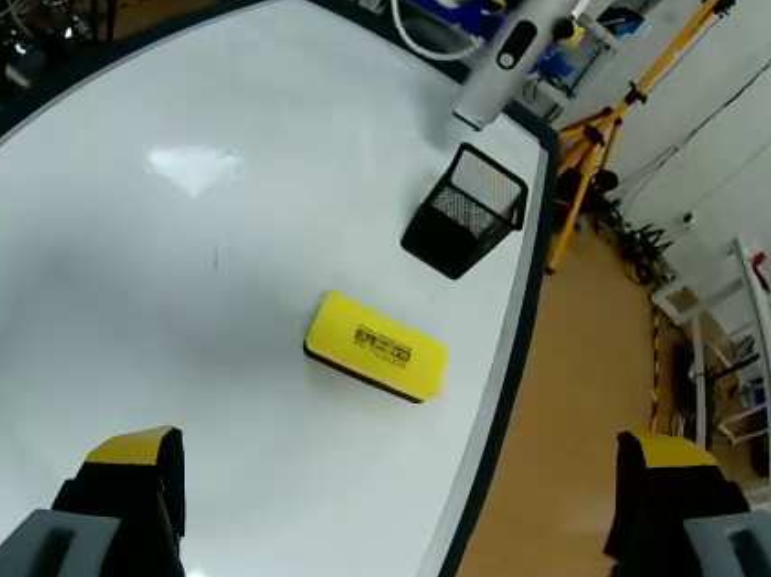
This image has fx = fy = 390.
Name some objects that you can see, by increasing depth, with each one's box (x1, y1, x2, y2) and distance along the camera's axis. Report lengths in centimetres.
- yellow whiteboard eraser: [303, 292, 448, 404], 27.9 cm
- black mesh pen holder: [400, 144, 528, 279], 30.7 cm

